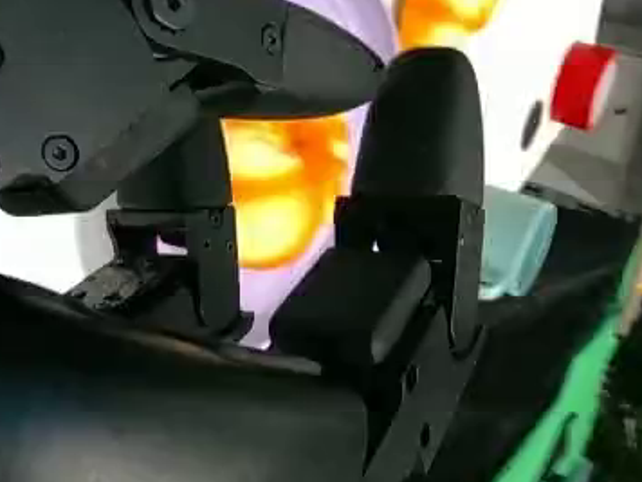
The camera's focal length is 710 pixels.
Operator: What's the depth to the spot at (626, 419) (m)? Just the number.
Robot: 3.98
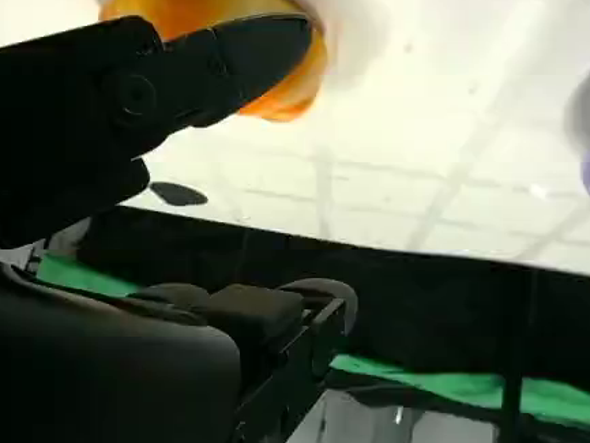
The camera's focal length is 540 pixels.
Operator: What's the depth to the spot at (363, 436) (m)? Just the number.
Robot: 1.64
